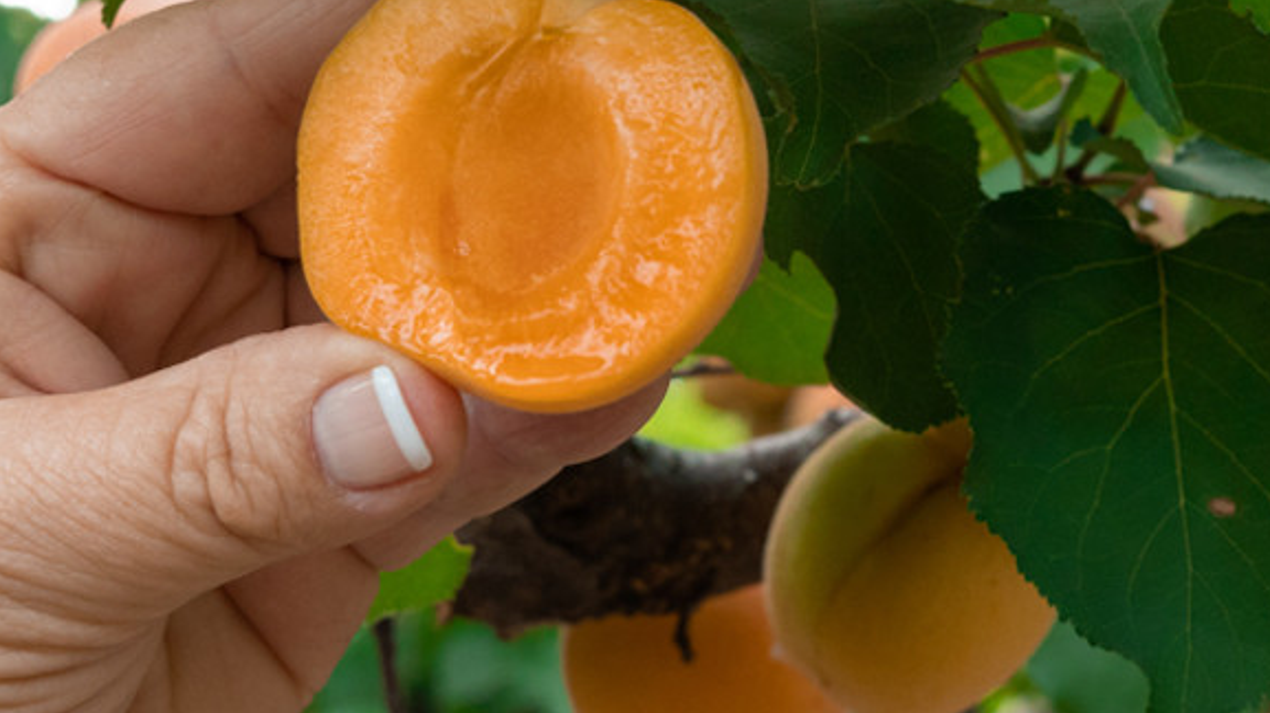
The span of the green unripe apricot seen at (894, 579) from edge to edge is 4.3 cm.
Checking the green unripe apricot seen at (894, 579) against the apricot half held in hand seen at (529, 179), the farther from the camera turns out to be the green unripe apricot.
